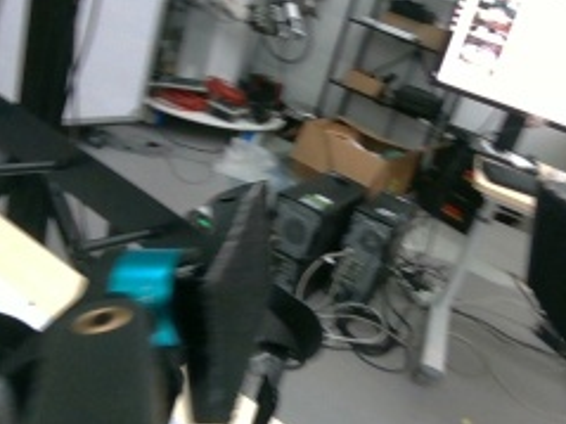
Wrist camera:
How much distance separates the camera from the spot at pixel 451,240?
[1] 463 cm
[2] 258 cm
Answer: [2] 258 cm
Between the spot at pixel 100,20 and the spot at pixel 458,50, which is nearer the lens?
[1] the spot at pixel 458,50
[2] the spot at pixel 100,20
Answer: [1] the spot at pixel 458,50
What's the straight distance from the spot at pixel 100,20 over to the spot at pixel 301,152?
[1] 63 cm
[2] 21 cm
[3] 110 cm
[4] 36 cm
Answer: [3] 110 cm
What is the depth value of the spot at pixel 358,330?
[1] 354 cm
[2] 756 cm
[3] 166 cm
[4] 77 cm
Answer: [3] 166 cm
